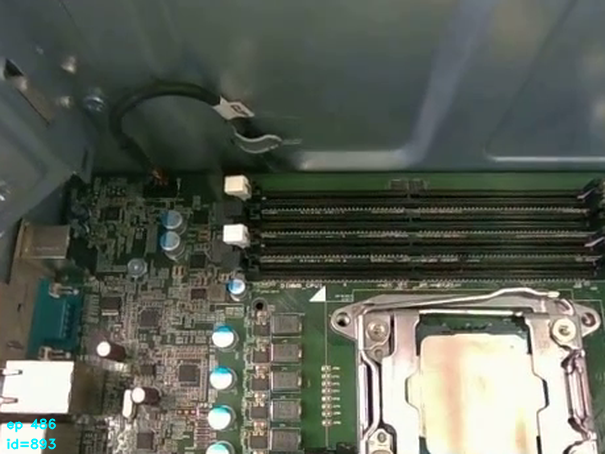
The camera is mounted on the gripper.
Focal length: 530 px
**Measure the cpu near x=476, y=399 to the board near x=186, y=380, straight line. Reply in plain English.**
The real-world distance between the cpu near x=476, y=399 and the board near x=186, y=380 is approximately 10.5 cm.

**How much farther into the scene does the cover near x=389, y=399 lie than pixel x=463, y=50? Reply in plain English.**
Depth-wise, the cover near x=389, y=399 exceeds pixel x=463, y=50 by 2.6 cm.

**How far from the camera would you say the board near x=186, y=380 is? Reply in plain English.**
The camera depth at the board near x=186, y=380 is 19.1 cm.

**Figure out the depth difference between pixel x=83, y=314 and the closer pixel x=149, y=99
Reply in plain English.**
The camera's distance to pixel x=83, y=314 is greater than its distance to pixel x=149, y=99 by 2.7 cm.

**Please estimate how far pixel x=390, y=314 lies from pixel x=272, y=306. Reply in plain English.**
Taking depth into account, pixel x=390, y=314 and pixel x=272, y=306 are 4.5 cm apart.

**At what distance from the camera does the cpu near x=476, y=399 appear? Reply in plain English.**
From the lens, the cpu near x=476, y=399 is about 18.0 cm away.

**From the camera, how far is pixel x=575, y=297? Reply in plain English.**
The camera depth at pixel x=575, y=297 is 20.1 cm.

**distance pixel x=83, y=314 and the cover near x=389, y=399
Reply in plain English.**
The Euclidean distance from pixel x=83, y=314 to the cover near x=389, y=399 measures 12.1 cm.

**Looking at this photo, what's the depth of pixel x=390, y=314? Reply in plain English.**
The distance from the camera to pixel x=390, y=314 is 19.5 cm.

